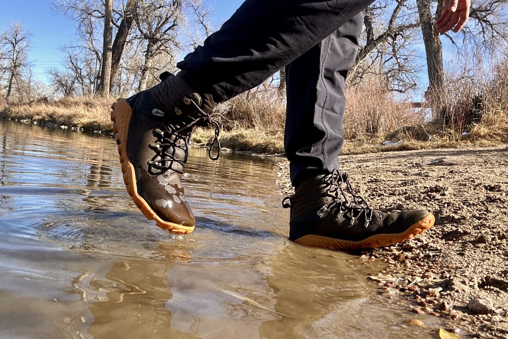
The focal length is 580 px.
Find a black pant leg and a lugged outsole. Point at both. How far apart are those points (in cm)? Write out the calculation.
Black pant leg: at (319, 102), depth ≈ 121.7 cm
Lugged outsole: at (368, 240), depth ≈ 117.4 cm
Gap across the image ≈ 30.2 cm
Depth gap = 121.7 − 117.4 = 4.3 cm
Distance = √(gap across the image² + depth gap²) = √(30.2² + 4.3²) = 30.5 cm
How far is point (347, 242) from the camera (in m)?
1.19
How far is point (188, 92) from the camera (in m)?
1.11
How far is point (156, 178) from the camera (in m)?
1.16
